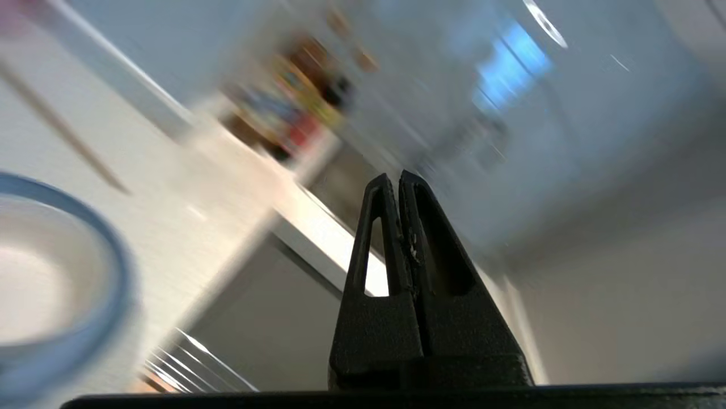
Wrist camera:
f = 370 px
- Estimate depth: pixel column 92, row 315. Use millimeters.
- 306 mm.
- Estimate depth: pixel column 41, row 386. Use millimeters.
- 264 mm.
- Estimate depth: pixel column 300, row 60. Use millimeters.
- 609 mm.
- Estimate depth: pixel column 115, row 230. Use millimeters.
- 377 mm.
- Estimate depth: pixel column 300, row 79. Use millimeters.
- 613 mm.
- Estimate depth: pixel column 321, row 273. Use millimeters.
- 646 mm.
